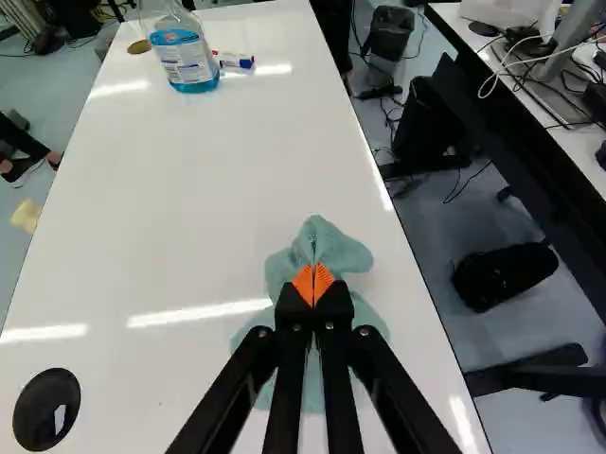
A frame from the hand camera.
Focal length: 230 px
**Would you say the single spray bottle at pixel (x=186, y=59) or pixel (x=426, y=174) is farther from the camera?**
Pixel (x=426, y=174)

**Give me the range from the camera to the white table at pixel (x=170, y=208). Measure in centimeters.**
37.7 centimeters

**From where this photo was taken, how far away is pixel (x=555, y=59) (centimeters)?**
44.8 centimeters

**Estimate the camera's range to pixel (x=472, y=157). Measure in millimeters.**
1415 millimeters

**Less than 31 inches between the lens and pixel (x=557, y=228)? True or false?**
True

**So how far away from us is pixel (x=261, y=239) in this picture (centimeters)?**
35.0 centimeters

